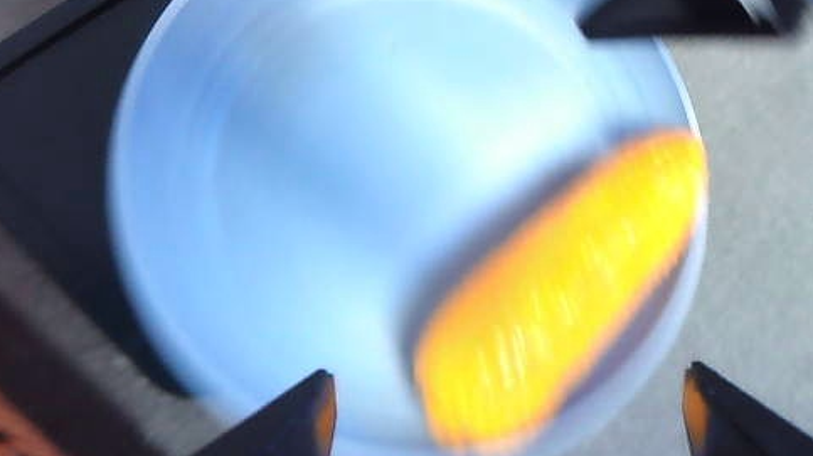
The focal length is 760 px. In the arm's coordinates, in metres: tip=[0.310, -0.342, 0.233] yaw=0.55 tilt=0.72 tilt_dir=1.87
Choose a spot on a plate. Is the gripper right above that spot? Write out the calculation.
Plate: at (332, 105)
Where the gripper would land: (410, 441)
Gap right in the picture: about -0.040 m
Gap up in the picture: about 0.123 m
Picture right, in the arm's axes = (cos(yaw), sin(yaw)) = (cos(0.55), sin(0.55)) = (0.853, 0.523)
Picture up, in the arm's axes = (-sin(yaw), cos(yaw)) = (-0.523, 0.853)
Move = gap right * picture right + gap up * picture up = -0.040 * (0.853, 0.523) + 0.123 * (-0.523, 0.853) = (-0.098, 0.084) m
Target = tip + move = (0.310, -0.342) + (-0.098, 0.084) = (0.212, -0.258) m
Length of the move = sqrt((-0.098)^2 + 0.084^2) = 0.129 m
Lined up (within 0.02 m)? 0.129 >= 0.02, so no
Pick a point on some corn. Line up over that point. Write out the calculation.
Corn: at (559, 288)
Where the gripper would land: (410, 441)
Gap right in the picture: about 0.044 m
Gap up in the picture: about 0.048 m
Picture right, in the arm's axes = (cos(yaw), sin(yaw)) = (cos(0.55), sin(0.55)) = (0.853, 0.523)
Picture up, in the arm's axes = (-sin(yaw), cos(yaw)) = (-0.523, 0.853)
Move = gap right * picture right + gap up * picture up = 0.044 * (0.853, 0.523) + 0.048 * (-0.523, 0.853) = (0.012, 0.064) m
Target = tip + move = (0.310, -0.342) + (0.012, 0.064) = (0.322, -0.278) m
Length of the move = sqrt(0.012^2 + 0.064^2) = 0.065 m
Lined up to begin with (within 0.02 m)? 0.065 >= 0.02, so no
